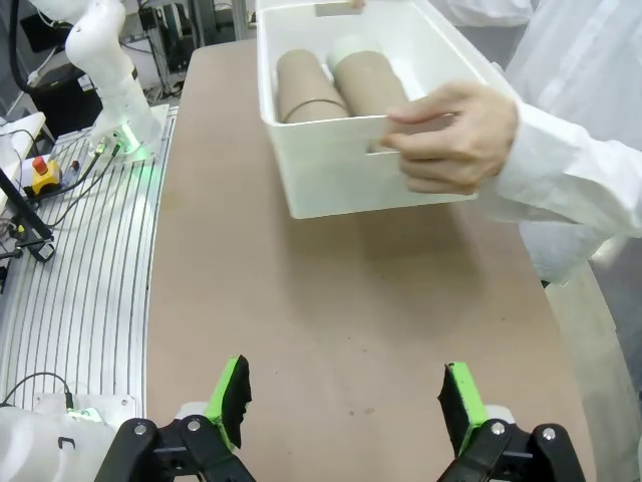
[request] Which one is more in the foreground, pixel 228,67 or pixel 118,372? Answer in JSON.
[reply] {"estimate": "pixel 118,372"}
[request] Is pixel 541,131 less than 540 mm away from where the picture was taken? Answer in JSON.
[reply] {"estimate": true}
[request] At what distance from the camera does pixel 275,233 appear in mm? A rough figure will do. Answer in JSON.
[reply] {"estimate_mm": 553}
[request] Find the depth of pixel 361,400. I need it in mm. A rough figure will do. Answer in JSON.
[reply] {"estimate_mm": 421}
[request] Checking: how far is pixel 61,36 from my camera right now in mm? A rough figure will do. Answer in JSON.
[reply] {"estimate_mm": 2107}
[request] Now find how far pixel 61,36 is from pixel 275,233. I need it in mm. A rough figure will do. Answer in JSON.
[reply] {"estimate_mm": 3238}
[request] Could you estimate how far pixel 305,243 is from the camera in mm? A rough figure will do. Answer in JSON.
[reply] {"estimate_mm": 544}
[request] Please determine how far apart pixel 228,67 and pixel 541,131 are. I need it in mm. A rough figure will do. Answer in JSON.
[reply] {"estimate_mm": 803}
